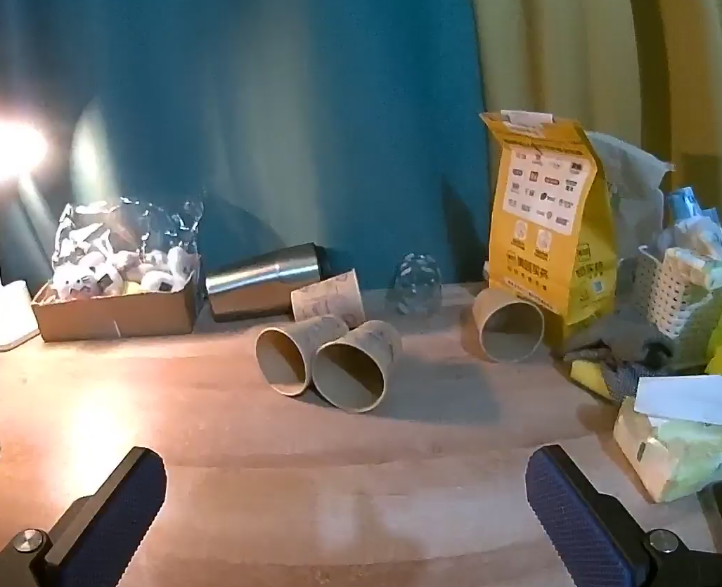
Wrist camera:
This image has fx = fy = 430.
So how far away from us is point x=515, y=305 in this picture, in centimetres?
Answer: Roughly 46 centimetres from the viewpoint.
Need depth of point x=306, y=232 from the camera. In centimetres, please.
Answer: Depth: 63 centimetres.
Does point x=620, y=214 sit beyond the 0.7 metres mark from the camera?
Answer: Nope.
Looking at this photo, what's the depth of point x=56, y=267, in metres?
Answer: Roughly 0.50 metres.
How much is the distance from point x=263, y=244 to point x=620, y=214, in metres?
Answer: About 0.49 metres apart.
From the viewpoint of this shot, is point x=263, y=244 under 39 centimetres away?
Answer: Nope.
